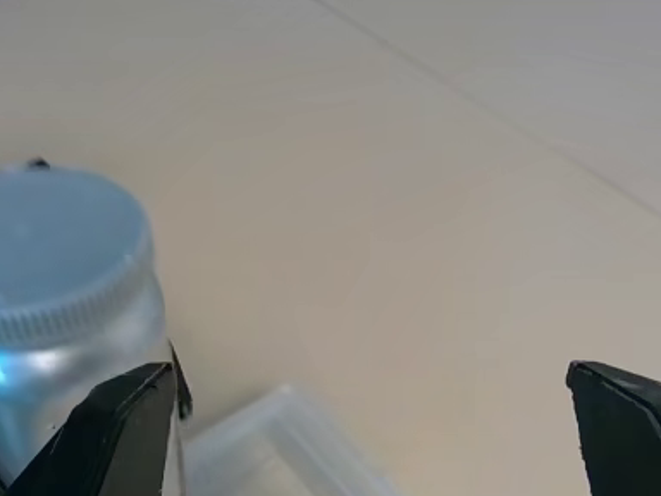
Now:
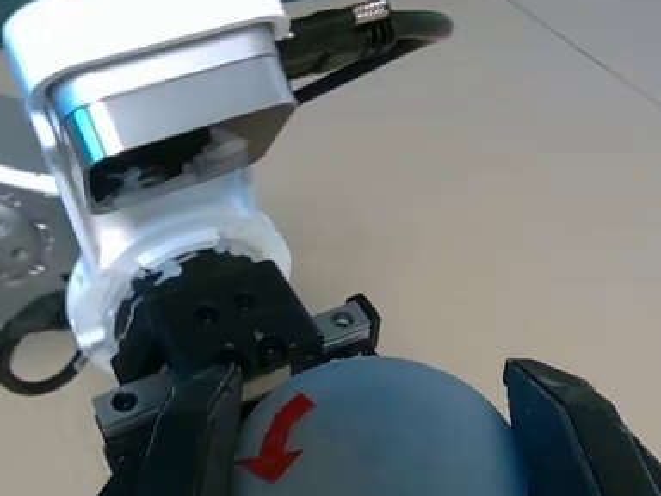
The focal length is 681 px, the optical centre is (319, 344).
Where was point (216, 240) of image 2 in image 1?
out of view
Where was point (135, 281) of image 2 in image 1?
out of view
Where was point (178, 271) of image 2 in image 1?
out of view
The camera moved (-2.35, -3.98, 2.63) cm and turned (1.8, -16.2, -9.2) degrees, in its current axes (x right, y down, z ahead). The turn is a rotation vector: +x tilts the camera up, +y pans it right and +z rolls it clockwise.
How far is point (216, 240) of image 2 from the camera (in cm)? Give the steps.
In image 1: out of view, so can't triangulate
Estimated depth ~ 18.4 cm
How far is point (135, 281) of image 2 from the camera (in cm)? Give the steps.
In image 1: out of view, so can't triangulate
Estimated depth ~ 17.8 cm
